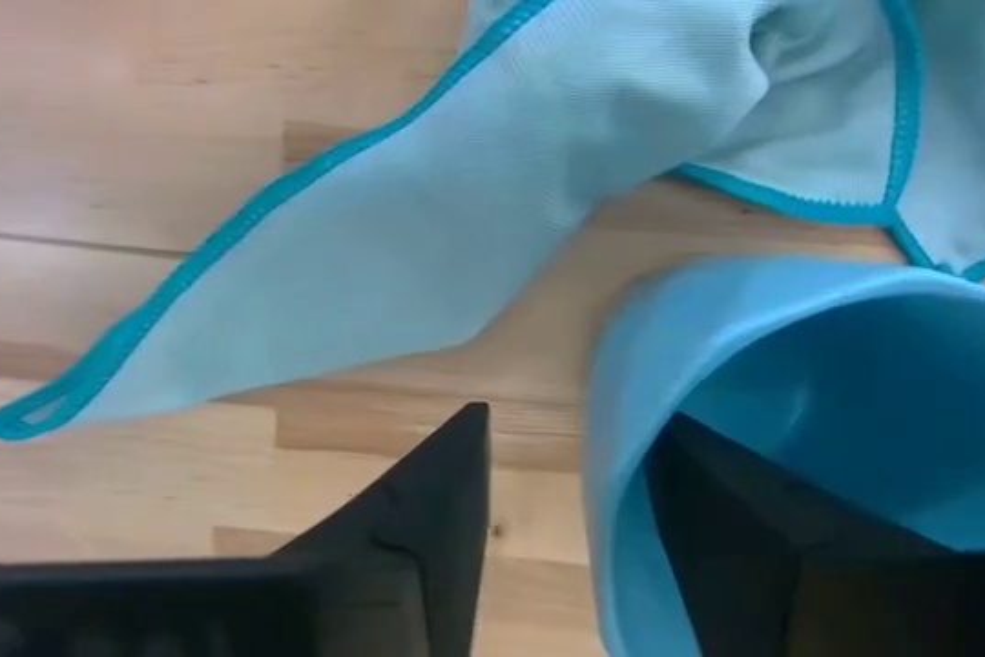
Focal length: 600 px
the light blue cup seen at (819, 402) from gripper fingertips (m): 0.10
